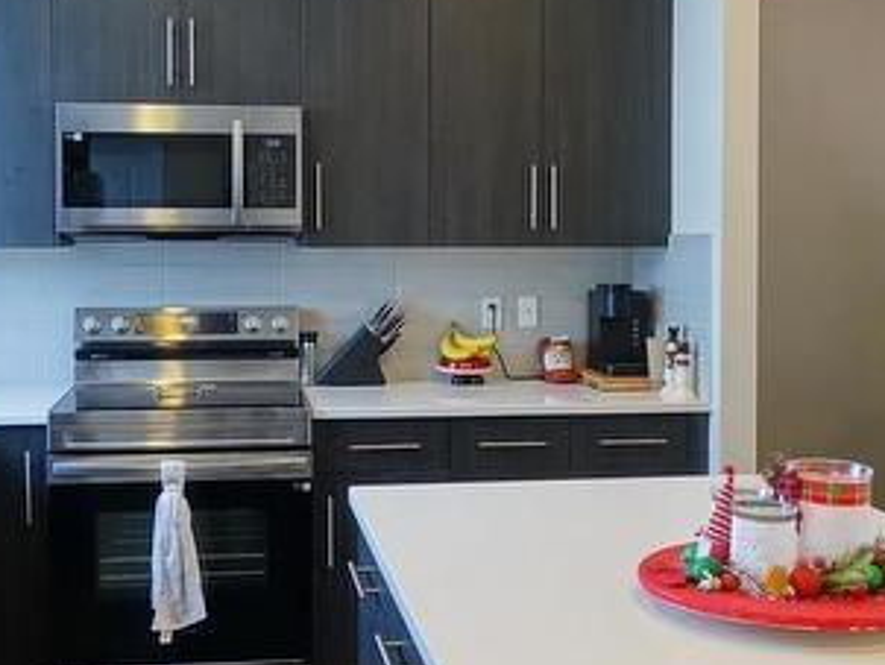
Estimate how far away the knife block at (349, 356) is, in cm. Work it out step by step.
Edges: (315, 379), (385, 379)
Real size: about 22.9 cm
Size in the image = 385 - 315 = 70 px
Focal length: about 1090 px
Depth = focal length * real size / size in the image = 1090 * 22.9 / 70 = 356.6 cm
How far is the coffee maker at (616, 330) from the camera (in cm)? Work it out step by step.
Edges: (620, 283), (620, 376)
Real size: about 31.1 cm
Size in the image = 376 - 283 = 93 px
Depth = focal length * real size / size in the image = 1090 * 31.1 / 93 = 364.5 cm
